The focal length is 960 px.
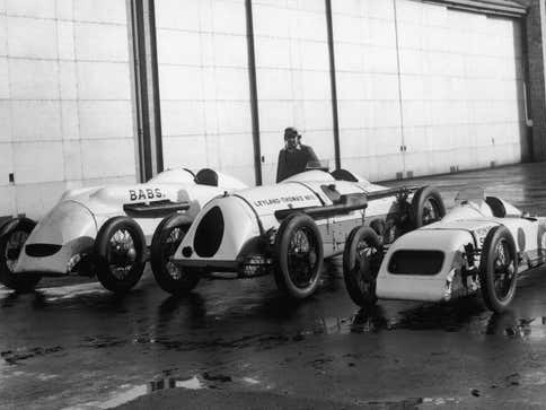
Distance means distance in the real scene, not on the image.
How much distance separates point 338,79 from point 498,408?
27307 mm

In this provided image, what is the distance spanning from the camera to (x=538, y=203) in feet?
67.8

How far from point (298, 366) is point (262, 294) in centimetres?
361

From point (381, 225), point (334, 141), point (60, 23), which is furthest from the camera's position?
point (334, 141)

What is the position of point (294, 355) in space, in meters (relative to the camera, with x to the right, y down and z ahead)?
(0.17, 1.14, 7.30)

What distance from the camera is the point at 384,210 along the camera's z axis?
1226 centimetres

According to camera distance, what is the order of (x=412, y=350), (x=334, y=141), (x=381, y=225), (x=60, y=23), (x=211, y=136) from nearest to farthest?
1. (x=412, y=350)
2. (x=381, y=225)
3. (x=60, y=23)
4. (x=211, y=136)
5. (x=334, y=141)

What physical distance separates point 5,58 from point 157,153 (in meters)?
5.15

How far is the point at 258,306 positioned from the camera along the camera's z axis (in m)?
9.68

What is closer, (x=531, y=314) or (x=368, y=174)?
(x=531, y=314)

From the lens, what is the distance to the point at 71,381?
22.3 ft

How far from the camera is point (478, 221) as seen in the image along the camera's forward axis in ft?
30.2

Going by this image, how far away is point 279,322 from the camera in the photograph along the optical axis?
8.73 m

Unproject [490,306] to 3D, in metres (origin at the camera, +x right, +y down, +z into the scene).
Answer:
(1.90, 0.89, 8.40)

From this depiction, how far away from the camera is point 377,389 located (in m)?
6.16

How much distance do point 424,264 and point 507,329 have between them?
97 centimetres

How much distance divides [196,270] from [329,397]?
4277mm

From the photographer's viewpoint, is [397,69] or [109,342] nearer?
[109,342]

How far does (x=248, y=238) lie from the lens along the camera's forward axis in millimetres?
10015

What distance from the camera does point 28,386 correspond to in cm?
671

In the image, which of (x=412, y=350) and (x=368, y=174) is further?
(x=368, y=174)

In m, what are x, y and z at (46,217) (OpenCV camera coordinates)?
(-2.67, 0.15, 11.34)

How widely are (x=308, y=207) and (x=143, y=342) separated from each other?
3.55 meters
